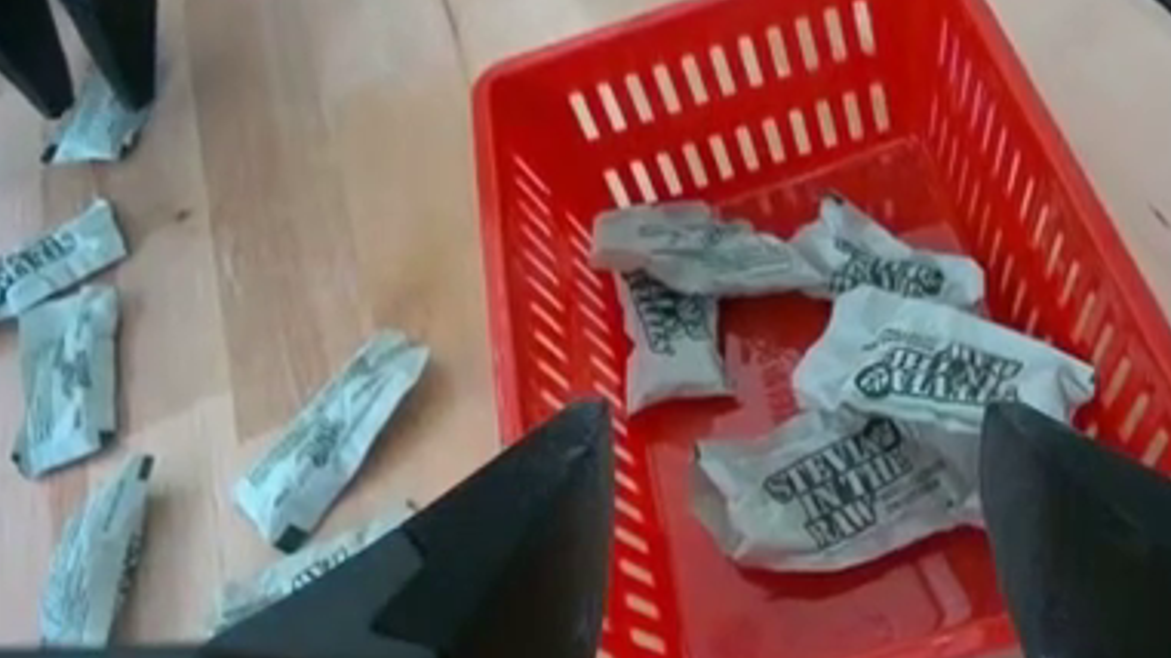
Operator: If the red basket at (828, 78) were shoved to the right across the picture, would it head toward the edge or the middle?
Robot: The edge.
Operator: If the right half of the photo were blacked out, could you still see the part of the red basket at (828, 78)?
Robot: No.
